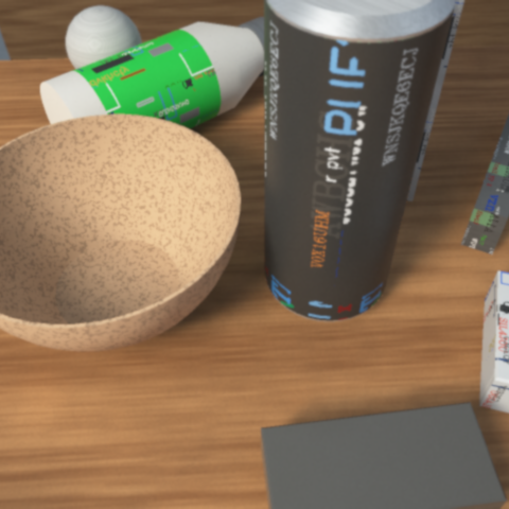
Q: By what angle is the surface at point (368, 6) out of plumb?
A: 90 degrees
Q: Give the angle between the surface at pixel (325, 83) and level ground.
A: 90 degrees
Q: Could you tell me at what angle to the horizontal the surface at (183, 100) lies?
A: 75 degrees
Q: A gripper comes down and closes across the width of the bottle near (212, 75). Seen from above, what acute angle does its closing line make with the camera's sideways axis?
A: 53 degrees
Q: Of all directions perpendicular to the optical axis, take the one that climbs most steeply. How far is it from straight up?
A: 50 degrees
